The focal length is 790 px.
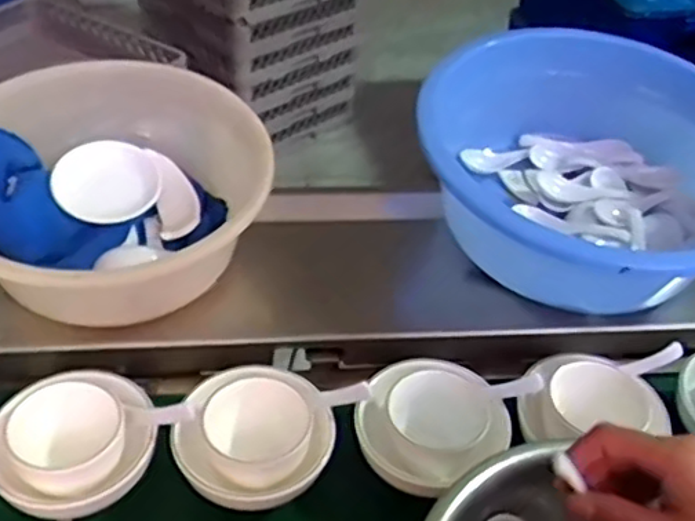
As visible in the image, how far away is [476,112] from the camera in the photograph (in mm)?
824

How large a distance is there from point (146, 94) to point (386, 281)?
28.2 centimetres

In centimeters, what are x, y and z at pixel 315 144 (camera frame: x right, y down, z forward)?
(-9.4, -34.1, 231.2)

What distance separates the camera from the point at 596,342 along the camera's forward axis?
2.261ft

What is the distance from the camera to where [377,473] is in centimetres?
57.1

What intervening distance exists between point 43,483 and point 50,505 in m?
0.016

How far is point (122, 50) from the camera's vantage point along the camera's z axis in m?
1.766

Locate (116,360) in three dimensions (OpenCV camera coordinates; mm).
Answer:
(-194, 84, 668)

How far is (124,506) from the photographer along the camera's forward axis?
0.559 meters

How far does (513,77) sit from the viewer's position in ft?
2.573

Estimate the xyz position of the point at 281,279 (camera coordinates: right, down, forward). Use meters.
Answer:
(-0.064, 0.018, 0.770)

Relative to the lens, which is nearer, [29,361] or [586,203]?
[29,361]

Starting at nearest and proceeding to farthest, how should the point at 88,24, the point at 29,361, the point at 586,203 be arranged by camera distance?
1. the point at 29,361
2. the point at 586,203
3. the point at 88,24

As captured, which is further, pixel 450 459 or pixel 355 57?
pixel 355 57

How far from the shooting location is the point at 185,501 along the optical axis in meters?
0.564

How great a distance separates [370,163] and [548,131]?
5.402ft

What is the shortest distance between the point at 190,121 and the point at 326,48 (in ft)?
5.116

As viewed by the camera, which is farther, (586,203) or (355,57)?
(355,57)

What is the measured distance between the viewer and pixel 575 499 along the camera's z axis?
0.426 meters

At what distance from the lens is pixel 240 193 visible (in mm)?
726

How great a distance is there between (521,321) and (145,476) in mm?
345

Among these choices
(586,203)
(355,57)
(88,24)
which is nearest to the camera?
(586,203)

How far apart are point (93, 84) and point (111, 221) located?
0.130 metres
